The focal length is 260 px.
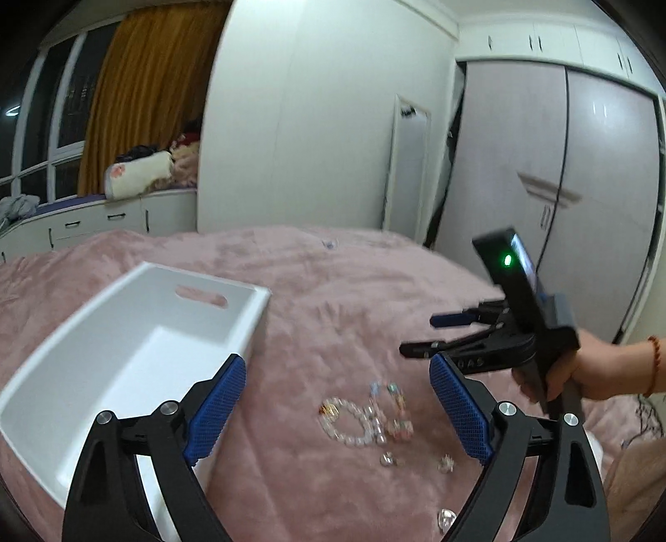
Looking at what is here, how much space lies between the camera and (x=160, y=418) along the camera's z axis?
0.201 feet

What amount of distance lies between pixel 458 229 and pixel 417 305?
5.267 feet

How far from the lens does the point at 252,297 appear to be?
0.885 feet

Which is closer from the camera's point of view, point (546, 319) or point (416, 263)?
point (546, 319)

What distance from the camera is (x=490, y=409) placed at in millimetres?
70

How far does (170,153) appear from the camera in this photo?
1165mm

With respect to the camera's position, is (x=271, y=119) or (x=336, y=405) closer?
(x=336, y=405)

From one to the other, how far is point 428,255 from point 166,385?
2.596 ft

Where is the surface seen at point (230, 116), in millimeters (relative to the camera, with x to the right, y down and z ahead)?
(-496, -809, 943)

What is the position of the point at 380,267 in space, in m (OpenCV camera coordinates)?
(0.115, -0.052, 0.643)

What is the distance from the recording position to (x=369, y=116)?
1.349 m

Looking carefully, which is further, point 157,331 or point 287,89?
point 287,89

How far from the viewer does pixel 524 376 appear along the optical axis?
17.3cm

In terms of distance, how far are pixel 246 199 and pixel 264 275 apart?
33.81 inches

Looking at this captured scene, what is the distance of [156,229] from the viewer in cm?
126.0

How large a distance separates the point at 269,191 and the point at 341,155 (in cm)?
49.6

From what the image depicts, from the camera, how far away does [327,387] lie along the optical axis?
30.0 centimetres

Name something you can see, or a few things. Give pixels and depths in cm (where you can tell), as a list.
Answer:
- white box [195, 321]: 30.6 cm
- colourful bead bracelet [401, 409]
- clear-bead bracelet [349, 420]
- pink blanket [333, 300]: 48.8 cm
